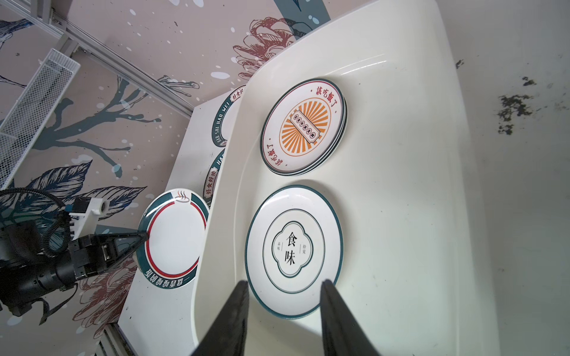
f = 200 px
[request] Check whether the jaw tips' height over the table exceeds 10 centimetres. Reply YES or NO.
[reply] YES
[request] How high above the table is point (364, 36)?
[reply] 5.4 centimetres
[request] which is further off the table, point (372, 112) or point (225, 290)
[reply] Point (225, 290)
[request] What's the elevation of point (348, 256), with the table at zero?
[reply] 0.0 centimetres
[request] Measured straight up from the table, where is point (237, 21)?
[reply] 12.4 centimetres
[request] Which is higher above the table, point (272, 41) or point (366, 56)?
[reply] Point (272, 41)
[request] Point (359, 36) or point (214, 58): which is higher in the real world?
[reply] Point (214, 58)
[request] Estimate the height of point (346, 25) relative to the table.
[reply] 7.6 centimetres
